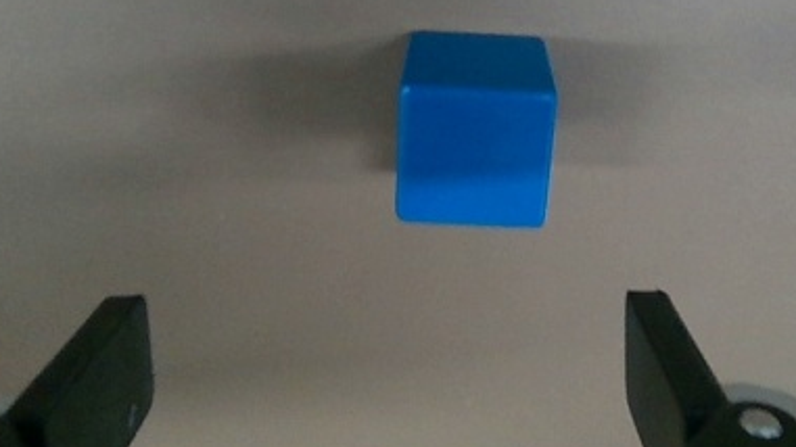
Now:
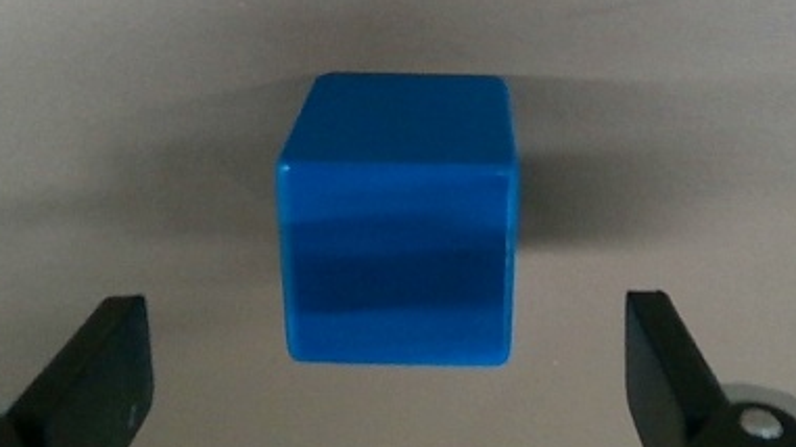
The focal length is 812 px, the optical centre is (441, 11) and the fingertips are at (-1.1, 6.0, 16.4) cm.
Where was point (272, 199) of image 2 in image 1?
[394, 110]
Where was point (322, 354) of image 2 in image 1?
[417, 216]
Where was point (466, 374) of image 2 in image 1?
[513, 233]
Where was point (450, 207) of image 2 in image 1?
[511, 118]
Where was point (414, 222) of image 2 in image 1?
[487, 128]
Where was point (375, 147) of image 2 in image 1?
[462, 77]
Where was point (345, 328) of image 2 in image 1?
[435, 200]
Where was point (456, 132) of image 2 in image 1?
[513, 67]
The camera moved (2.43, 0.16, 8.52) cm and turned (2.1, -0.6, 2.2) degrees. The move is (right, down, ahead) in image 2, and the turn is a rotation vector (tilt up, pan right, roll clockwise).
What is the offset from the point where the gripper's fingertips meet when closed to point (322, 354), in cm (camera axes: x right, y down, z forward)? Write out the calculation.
Match in image 1: (417, 216)
Lens distortion: small
With the camera's turn undone = (417, 216) rotated by (-2.1, 0.6, -2.2) degrees = (434, 249)
Shift in x = 434 - 322 = 112 px
Pixels from centre = 434 - 441 = -7 px
Depth = (focal length * move right - pixels from centre * move ahead) / shift = (812 * 2.43 - (-7) * 8.52) / 112 = (1973.16 - (-59.64)) / 112 = 2032.8 / 112 = 18.1 cm
Right of the camera = (x - centre x) * depth / focal length = (322 - 441) * 18.1 / 812 = -2.7 cm
Down from the camera = (y - centre y) * depth / focal length = (354 - 11) * 18.1 / 812 = 7.6 cm
Offset = (right, down, depth) - fingertips = (-2.7, 7.6, 18.1) - (-1.1, 6.0, 16.4) = (-1.6, 1.6, 1.7) cm
Is that point where the fingertips would close? no
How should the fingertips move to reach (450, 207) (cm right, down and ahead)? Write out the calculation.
Match in image 1: (511, 118)
Lens distortion: small
With the camera's turn undone = (511, 118) rotated by (-2.1, 0.6, -2.2) degrees = (525, 146)
Shift in x = 525 - 450 = 75 px
Pixels from centre = 525 - 441 = 84 px
Depth = (focal length * move right - pixels from centre * move ahead) / shift = (812 * 2.43 - 84 * 8.52) / 75 = (1973.16 - 715.68) / 75 = 1257.48 / 75 = 16.8 cm
Right of the camera = (x - centre x) * depth / focal length = (450 - 441) * 16.8 / 812 = 0.2 cm
Down from the camera = (y - centre y) * depth / focal length = (207 - 11) * 16.8 / 812 = 4.1 cm
Offset = (right, down, depth) - fingertips = (0.2, 4.1, 16.8) - (-1.1, 6.0, 16.4) = (1.3, -1.9, 0.4) cm
Is that point where the fingertips would close? no
